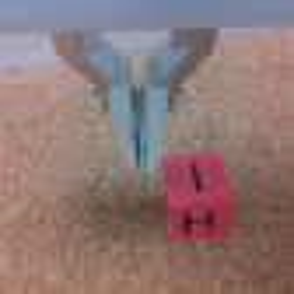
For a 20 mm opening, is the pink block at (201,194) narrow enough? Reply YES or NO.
NO.
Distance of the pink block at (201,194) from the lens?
Around 0.192 m.
